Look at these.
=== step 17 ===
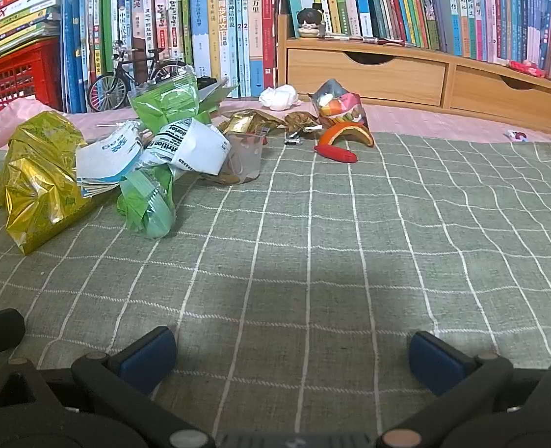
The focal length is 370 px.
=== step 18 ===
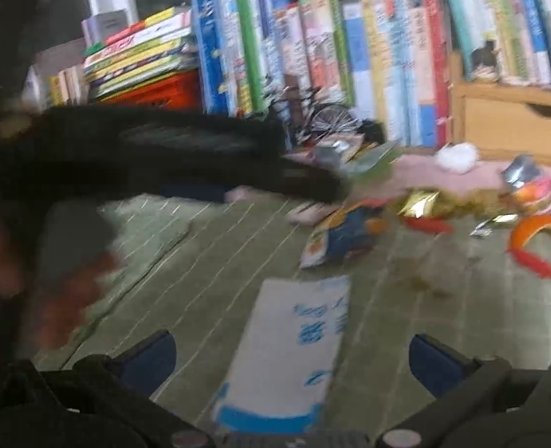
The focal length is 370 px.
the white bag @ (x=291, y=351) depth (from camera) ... 19.8 cm
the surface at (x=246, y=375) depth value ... 18.8 cm
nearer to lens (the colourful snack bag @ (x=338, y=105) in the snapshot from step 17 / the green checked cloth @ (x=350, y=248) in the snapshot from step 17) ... the green checked cloth
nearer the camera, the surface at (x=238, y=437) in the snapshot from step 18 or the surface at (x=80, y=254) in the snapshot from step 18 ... the surface at (x=238, y=437) in the snapshot from step 18
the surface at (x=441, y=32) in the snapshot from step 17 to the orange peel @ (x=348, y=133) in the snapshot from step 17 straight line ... 31.9 cm
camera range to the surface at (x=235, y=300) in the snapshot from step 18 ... 24.5 cm
